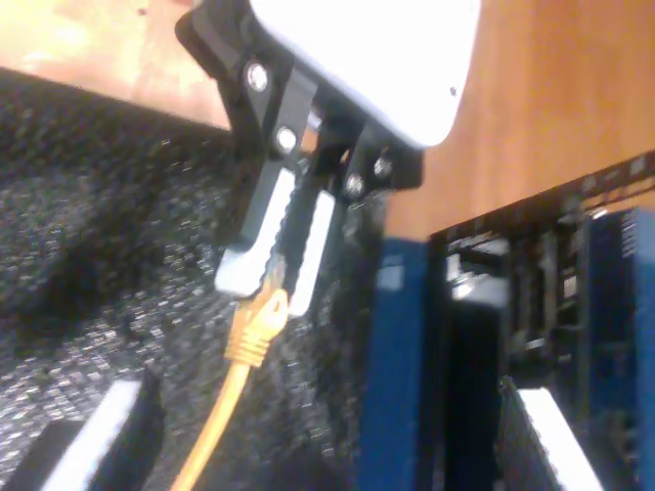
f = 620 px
> Which is at less depth: the spot at (x=365, y=344) or the spot at (x=26, y=106)?
the spot at (x=26, y=106)
> Could you estimate how far the spot at (x=421, y=316) is from the camera?
68.5 centimetres
> the spot at (x=543, y=339) or the spot at (x=453, y=103) nearer to camera
the spot at (x=453, y=103)
